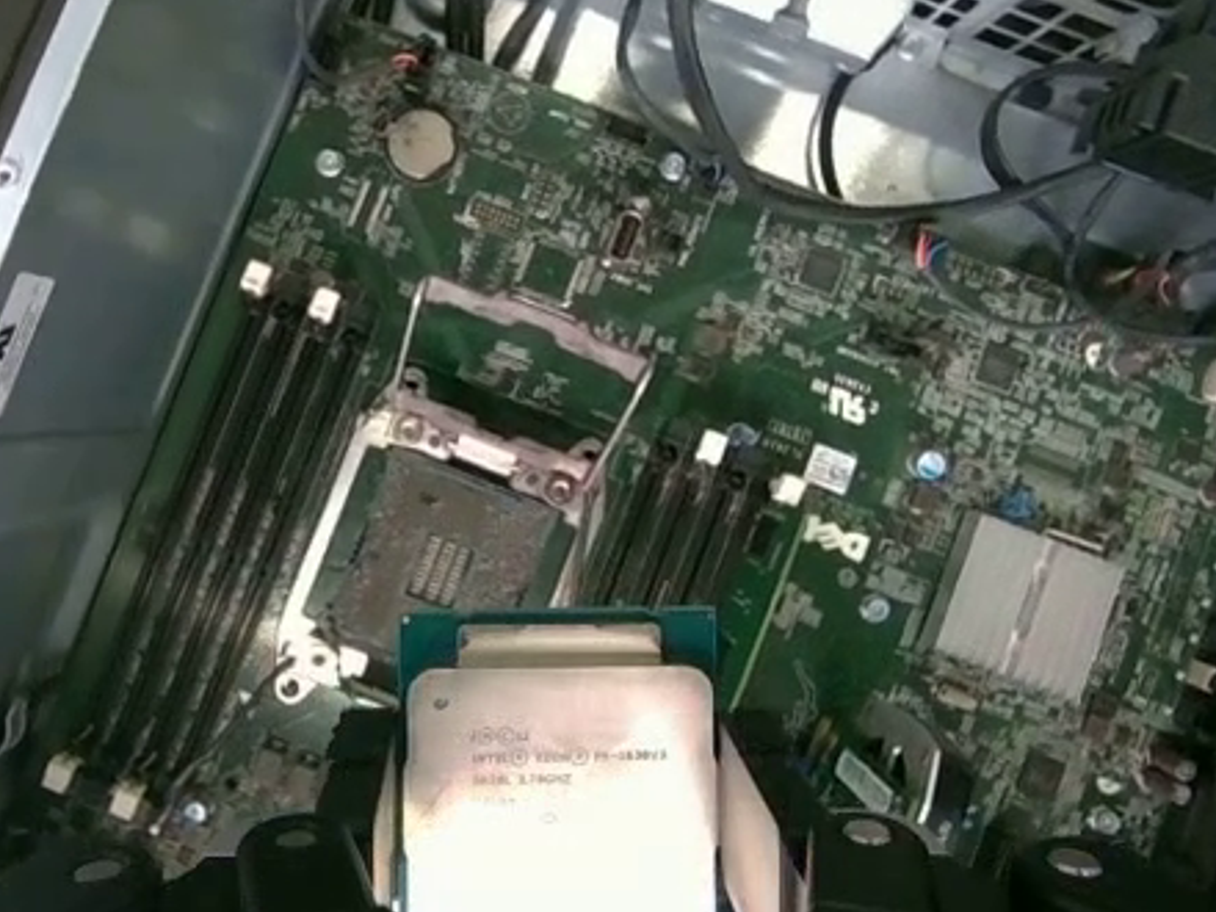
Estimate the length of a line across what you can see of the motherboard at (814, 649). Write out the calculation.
Actual size ≈ 30.7 cm
Endpoints: (175, 403), (1188, 794)
Apparent size = √((1188 - 175)² + (794 - 403)²) = 1086 px
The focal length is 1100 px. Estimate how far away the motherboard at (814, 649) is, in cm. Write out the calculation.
Distance from the camera = focal length · actual size / apparent size = 1100 · 30.7 / 1086 = 31.1 cm
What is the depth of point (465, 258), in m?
0.323
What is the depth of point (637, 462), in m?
0.318
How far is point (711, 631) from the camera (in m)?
0.160
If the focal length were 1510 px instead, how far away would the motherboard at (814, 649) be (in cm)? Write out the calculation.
Distance from the camera = focal length · actual size / apparent size = 1510 · 30.7 / 1086 = 42.7 cm
